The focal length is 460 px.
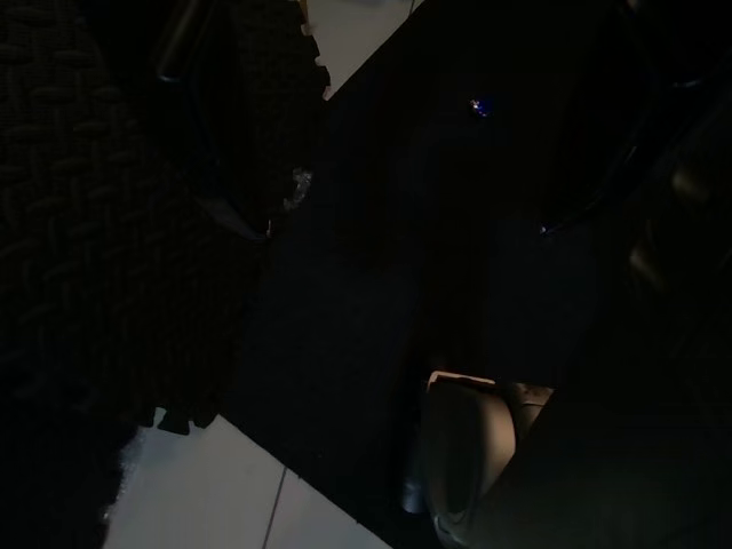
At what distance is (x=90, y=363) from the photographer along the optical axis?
0.349 metres

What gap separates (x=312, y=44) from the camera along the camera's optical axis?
2.020 ft

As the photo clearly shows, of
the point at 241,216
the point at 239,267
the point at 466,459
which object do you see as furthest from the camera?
the point at 239,267

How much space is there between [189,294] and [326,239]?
0.231 metres

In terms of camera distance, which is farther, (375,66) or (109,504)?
(375,66)

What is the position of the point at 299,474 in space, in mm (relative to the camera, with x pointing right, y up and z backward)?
(-79, -227, -536)

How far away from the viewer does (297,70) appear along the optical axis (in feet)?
1.926

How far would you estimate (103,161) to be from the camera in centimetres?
32.6

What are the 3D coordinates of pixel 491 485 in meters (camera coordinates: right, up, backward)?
(0.064, -0.103, -0.230)

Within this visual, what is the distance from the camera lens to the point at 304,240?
0.626 meters

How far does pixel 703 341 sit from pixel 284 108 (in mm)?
542

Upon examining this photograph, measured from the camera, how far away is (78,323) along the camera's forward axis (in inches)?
13.04

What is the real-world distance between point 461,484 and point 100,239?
301 millimetres

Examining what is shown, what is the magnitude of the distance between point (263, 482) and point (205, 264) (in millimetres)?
254

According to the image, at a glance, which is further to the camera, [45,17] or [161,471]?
[161,471]

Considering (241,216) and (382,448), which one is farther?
(382,448)

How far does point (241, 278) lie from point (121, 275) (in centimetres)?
18.8

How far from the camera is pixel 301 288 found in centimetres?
60.3

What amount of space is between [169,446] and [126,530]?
90 millimetres

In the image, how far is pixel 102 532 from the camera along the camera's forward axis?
47.1 centimetres

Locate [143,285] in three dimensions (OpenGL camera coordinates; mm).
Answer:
(-187, -3, -381)

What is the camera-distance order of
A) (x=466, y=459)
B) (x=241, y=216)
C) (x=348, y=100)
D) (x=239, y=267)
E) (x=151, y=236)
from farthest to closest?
1. (x=348, y=100)
2. (x=239, y=267)
3. (x=151, y=236)
4. (x=466, y=459)
5. (x=241, y=216)

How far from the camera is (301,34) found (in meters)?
0.587
